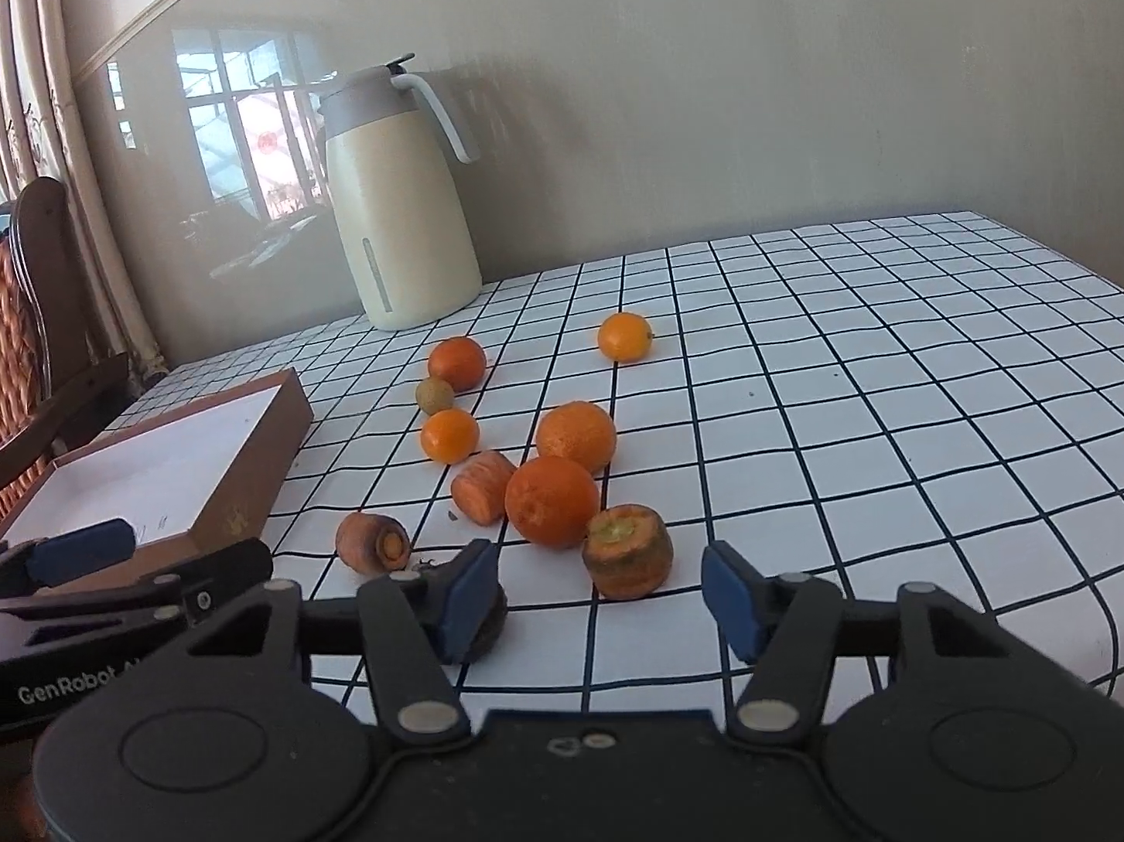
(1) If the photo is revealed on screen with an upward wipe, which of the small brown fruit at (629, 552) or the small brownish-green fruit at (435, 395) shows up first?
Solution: The small brown fruit
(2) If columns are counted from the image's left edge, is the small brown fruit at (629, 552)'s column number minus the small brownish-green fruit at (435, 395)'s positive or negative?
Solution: Positive
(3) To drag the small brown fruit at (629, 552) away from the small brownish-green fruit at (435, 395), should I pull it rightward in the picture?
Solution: Yes
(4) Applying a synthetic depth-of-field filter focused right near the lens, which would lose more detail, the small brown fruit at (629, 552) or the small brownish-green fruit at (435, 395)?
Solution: The small brownish-green fruit
